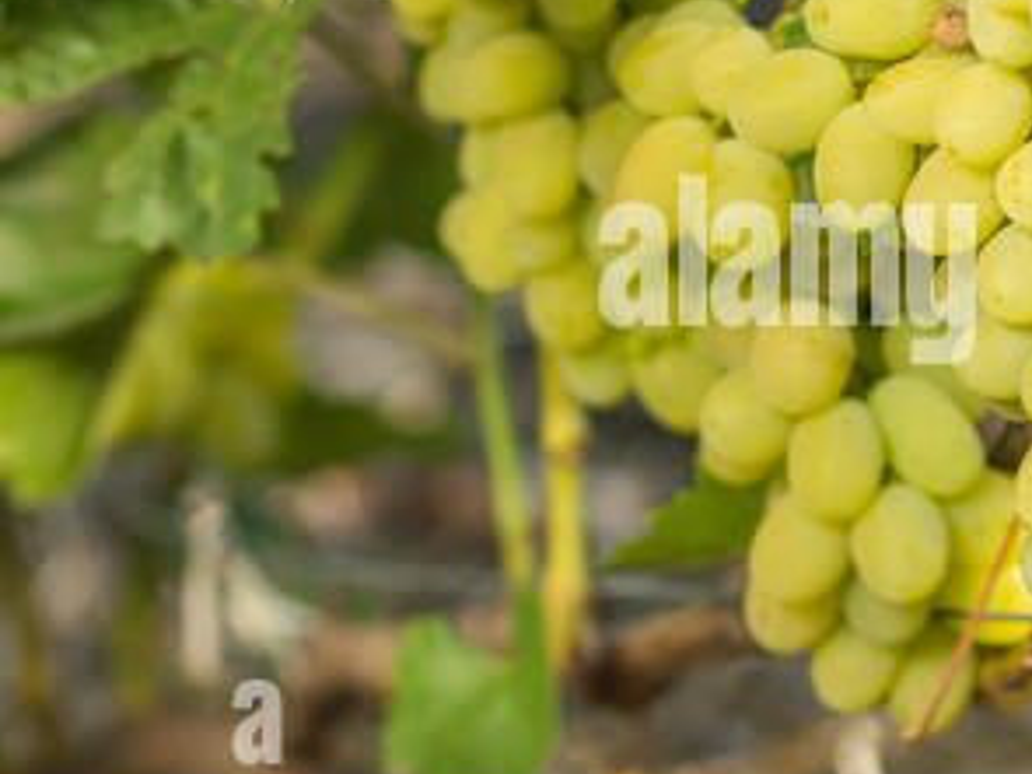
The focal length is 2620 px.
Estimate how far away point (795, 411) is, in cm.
50.2
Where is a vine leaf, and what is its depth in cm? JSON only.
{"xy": [211, 145], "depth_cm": 55.9}
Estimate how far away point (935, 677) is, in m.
0.526
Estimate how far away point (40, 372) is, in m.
0.710
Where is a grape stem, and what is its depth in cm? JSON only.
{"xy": [967, 632], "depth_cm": 51.2}
